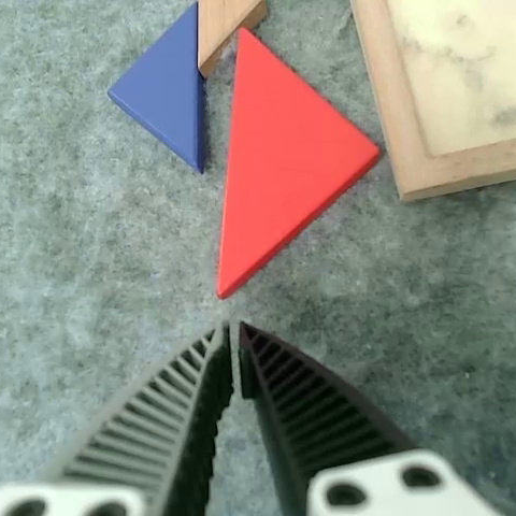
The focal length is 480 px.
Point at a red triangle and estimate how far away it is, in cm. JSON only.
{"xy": [297, 153], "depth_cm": 15.4}
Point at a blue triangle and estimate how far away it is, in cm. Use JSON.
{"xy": [161, 94], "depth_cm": 16.9}
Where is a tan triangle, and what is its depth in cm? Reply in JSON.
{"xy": [220, 16], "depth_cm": 17.2}
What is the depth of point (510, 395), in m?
0.137
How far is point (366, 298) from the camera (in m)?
0.149
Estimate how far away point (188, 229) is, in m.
0.165
